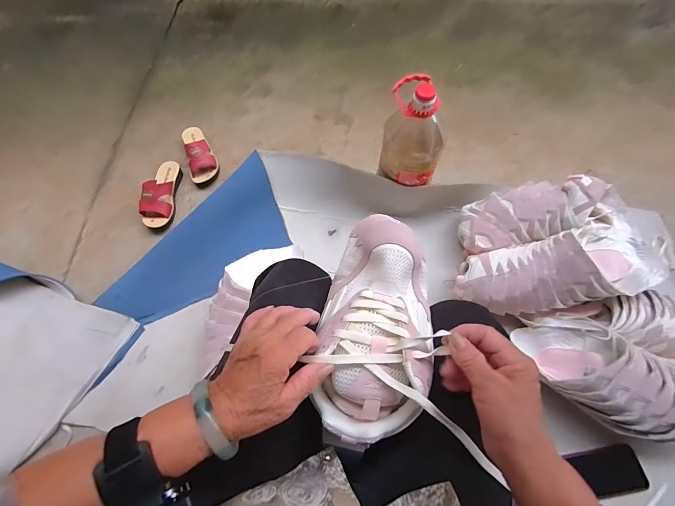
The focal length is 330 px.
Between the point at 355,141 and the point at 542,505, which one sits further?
the point at 355,141

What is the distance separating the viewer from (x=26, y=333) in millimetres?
790

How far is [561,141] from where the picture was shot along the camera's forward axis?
3.635 feet

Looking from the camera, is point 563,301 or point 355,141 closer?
point 563,301

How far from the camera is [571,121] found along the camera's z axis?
115.3cm

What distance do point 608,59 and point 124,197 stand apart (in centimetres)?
188.1

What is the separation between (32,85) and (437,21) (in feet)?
5.174

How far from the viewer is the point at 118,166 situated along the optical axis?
1.040 meters

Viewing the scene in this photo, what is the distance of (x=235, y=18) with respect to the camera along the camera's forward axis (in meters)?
1.433

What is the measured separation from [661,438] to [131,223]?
131.1cm

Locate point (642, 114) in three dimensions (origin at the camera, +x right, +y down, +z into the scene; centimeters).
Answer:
(110.2, -50.1, 118.0)

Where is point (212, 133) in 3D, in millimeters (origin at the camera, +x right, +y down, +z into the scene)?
(-424, -405, 1108)

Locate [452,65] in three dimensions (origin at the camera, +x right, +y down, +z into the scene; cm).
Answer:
(44.9, -73.7, 127.9)

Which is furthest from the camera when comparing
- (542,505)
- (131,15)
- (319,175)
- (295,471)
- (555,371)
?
(131,15)

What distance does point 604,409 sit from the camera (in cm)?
63.8

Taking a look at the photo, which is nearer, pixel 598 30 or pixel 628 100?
pixel 628 100

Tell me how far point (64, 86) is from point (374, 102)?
3.663 ft

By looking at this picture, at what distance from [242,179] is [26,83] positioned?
999 mm

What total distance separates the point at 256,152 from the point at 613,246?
3.090ft

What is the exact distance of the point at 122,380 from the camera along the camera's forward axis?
757mm

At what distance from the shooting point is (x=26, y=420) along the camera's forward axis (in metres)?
0.725

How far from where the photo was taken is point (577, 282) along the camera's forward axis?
0.703 meters

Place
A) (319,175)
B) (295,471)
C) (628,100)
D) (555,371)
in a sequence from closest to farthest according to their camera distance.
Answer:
1. (295,471)
2. (555,371)
3. (319,175)
4. (628,100)
